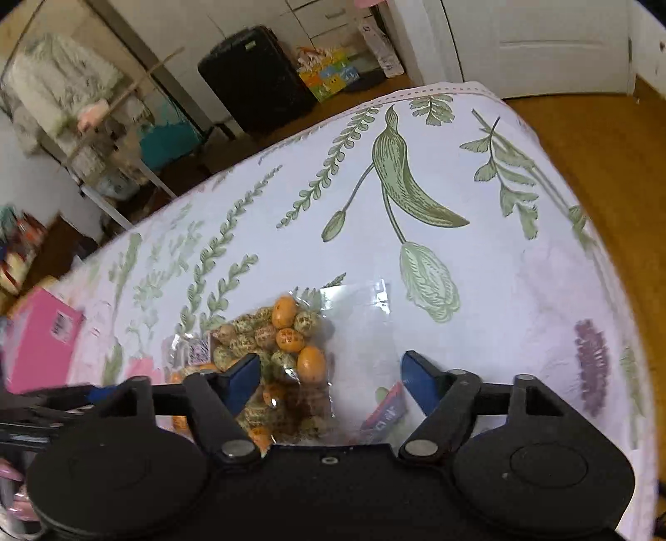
From where this photo was taken, how far away is the surface at x=221, y=284?
(a) 0.05 m (b) 0.09 m (c) 0.15 m (d) 0.26 m
d
From where this photo was taken, how far away is the surface at x=178, y=321?
(a) 0.40 m (b) 0.61 m (c) 0.26 m
c
From where this photo was taken, how far away is the surface at x=118, y=405?
(a) 0.10 m (b) 0.07 m
b
From where this photo was taken, how far away is the surface at x=375, y=403?
(a) 0.04 m (b) 0.07 m (c) 0.15 m (d) 0.02 m
c
From where this photo was taken, how far away is the surface at x=73, y=304?
(a) 1.01 m (b) 0.49 m
b
